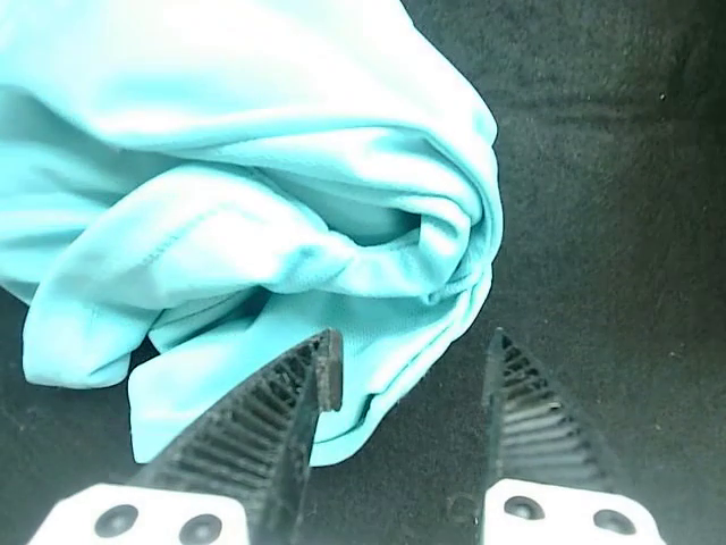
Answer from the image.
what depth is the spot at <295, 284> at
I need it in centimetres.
14.0 cm
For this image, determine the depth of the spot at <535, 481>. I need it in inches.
3.3 in
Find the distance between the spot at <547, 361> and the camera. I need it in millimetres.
182 mm
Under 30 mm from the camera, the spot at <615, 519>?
No
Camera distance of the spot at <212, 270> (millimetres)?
133 mm
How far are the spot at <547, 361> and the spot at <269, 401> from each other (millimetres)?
116 mm
